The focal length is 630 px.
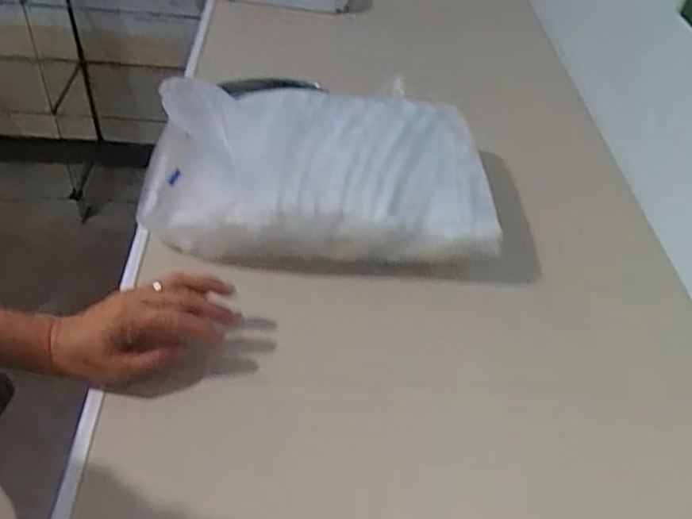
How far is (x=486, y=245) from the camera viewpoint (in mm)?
632

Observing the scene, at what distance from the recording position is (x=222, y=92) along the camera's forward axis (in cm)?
67.6

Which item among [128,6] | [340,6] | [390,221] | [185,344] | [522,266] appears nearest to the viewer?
[185,344]

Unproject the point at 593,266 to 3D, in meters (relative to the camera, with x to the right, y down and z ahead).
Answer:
(0.278, 0.008, 0.704)

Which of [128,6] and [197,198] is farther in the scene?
[128,6]

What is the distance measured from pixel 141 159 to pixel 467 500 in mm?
1806

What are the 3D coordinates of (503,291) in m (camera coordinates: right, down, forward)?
(0.167, 0.034, 0.663)

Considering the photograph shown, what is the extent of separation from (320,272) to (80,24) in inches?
54.76

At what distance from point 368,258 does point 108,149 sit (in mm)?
1729

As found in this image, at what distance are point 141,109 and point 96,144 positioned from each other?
0.448 metres

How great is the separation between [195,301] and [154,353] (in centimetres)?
5.3

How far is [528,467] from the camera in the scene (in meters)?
0.559

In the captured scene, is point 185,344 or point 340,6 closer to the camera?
point 185,344

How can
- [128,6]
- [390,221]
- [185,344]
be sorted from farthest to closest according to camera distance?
[128,6] → [390,221] → [185,344]

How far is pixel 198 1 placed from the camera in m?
1.502

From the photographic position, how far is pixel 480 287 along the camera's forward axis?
66.3 cm

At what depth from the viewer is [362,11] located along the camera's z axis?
1079 mm

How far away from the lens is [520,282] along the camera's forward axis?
2.205ft

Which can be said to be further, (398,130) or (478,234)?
(398,130)

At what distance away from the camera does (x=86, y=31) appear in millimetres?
1682

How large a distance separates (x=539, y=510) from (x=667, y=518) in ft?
0.351

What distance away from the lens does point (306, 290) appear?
0.644m

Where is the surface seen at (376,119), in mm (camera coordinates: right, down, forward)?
(34, -156, 699)
